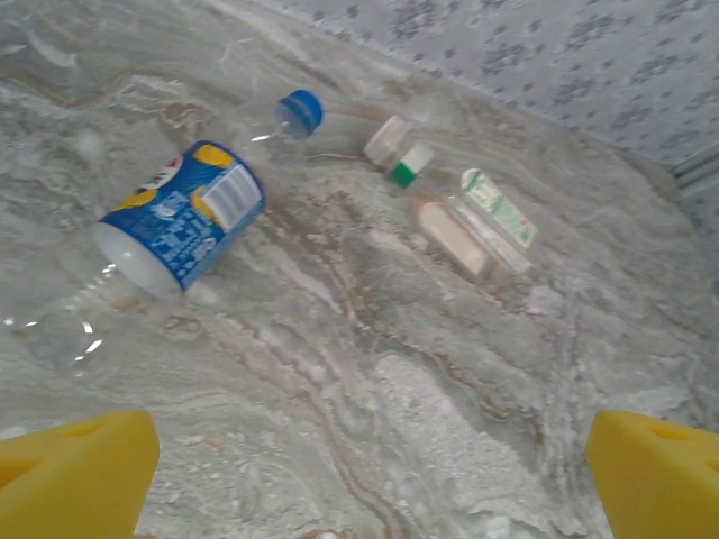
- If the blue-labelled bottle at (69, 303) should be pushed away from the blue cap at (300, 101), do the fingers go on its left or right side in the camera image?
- right
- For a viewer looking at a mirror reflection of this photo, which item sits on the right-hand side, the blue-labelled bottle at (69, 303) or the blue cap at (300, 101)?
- the blue-labelled bottle
